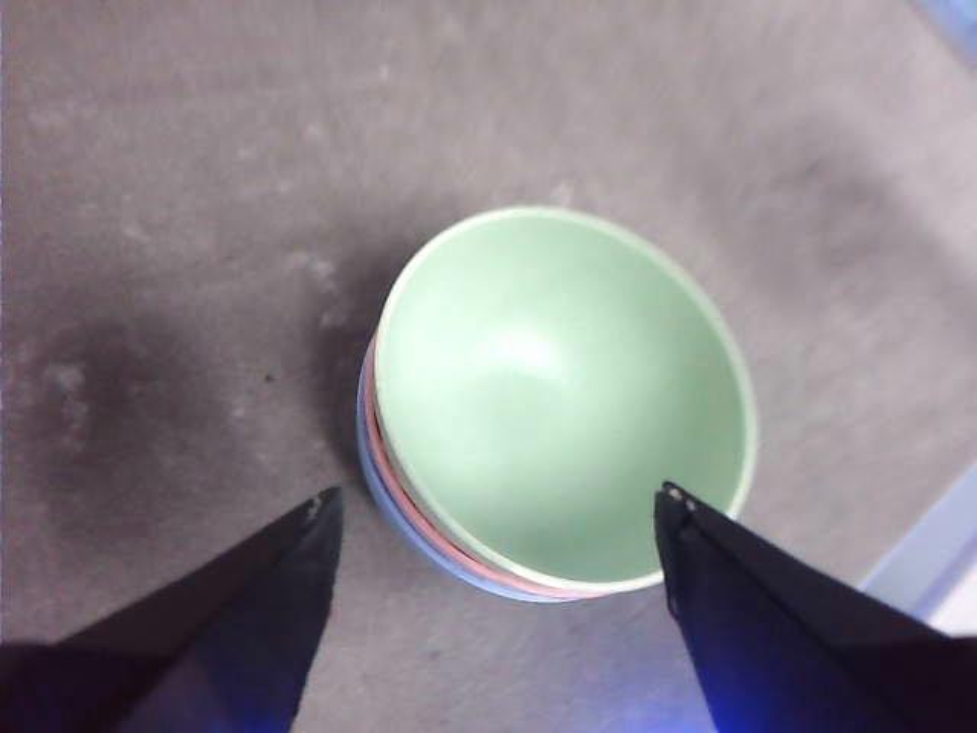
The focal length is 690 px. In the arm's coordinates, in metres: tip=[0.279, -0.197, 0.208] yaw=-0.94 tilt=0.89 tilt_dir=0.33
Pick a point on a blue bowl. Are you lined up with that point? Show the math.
Blue bowl: at (374, 481)
Going straight down, the gripper lands at: (345, 630)
Offset right in the image ≈ -0.004 m
Offset up in the image ≈ 0.045 m
Image right, in the arm's axes = (cos(yaw), sin(yaw)) = (cos(-0.94), sin(-0.94)) = (0.590, -0.808)
Image up, in the arm's axes = (-sin(yaw), cos(yaw)) = (0.808, 0.590)
Move = offset right * image right + offset up * image up = -0.004 * (0.590, -0.808) + 0.045 * (0.808, 0.590) = (0.034, 0.030) m
Goal = tip + move = (0.279, -0.197) + (0.034, 0.030) = (0.313, -0.167) m
Distance to move = sqrt(0.034^2 + 0.030^2) = 0.045 m
Lined up (within 0.02 m)? 0.045 >= 0.02, so no
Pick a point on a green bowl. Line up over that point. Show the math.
Green bowl: at (561, 373)
Going straight down, the gripper lands at: (345, 630)
Offset right in the image ≈ 0.090 m
Offset up in the image ≈ 0.120 m
Image right, in the arm's axes = (cos(yaw), sin(yaw)) = (cos(-0.94), sin(-0.94)) = (0.590, -0.808)
Image up, in the arm's axes = (-sin(yaw), cos(yaw)) = (0.808, 0.590)
Move = offset right * image right + offset up * image up = 0.090 * (0.590, -0.808) + 0.120 * (0.808, 0.590) = (0.150, -0.002) m
Goal = tip + move = (0.279, -0.197) + (0.150, -0.002) = (0.429, -0.199) m
Distance to move = sqrt(0.150^2 + (-0.002)^2) = 0.150 m
Lined up before moving (within 0.02 m)? 0.150 >= 0.02, so no
